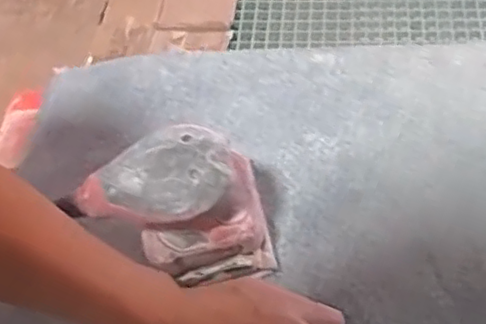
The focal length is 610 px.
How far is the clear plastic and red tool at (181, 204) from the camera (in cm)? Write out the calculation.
Opposite edges: (56, 204), (262, 204)
Physical span parallel to the image plane ≈ 16.7 cm
Span in the image = 262 - 56 = 206 px
Distance = focal length * physical span / span in the image = 610 * 16.7 / 206 = 49.5 cm
